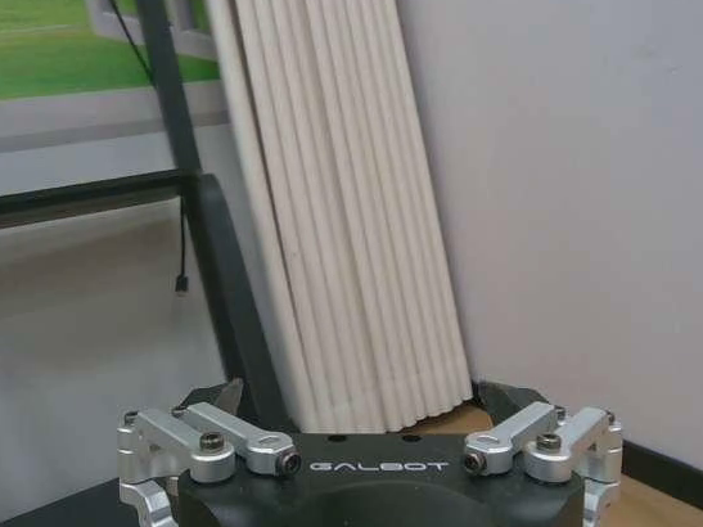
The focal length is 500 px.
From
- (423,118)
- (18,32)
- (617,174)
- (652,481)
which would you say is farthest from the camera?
(423,118)

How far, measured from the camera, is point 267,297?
93.0 cm

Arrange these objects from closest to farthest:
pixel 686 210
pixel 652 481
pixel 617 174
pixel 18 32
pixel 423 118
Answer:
1. pixel 686 210
2. pixel 617 174
3. pixel 652 481
4. pixel 18 32
5. pixel 423 118

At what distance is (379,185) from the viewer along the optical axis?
0.975 meters

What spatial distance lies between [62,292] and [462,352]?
31.04 inches

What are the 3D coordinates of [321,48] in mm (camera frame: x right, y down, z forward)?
(-54, -391, 919)

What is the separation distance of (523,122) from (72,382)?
0.905 metres

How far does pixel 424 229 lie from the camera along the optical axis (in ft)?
3.346

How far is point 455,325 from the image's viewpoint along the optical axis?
1063 mm

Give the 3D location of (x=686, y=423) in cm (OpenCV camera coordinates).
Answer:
(46.8, 22.4, 70.5)

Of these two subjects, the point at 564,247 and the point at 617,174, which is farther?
the point at 564,247

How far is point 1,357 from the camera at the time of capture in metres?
0.842

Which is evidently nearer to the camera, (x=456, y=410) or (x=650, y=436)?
(x=650, y=436)

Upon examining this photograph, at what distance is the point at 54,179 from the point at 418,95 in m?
0.703

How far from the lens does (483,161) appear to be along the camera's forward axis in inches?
36.23

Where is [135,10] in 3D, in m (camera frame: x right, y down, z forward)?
(-0.396, -0.464, 0.915)

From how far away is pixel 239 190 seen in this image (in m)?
0.970

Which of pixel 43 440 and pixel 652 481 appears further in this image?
pixel 43 440

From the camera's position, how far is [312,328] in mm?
927

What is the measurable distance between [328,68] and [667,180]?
580 millimetres

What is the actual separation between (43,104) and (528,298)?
918 mm

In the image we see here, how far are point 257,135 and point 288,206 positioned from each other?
136 millimetres

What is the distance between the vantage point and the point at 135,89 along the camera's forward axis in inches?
36.16
